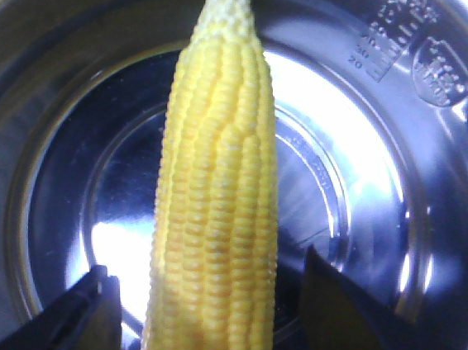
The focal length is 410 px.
1. What's the camera depth reading for the corn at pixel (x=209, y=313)?
(1) 7.0 in (2) 4.3 in (3) 1.6 in (4) 2.7 in
(2) 4.3 in
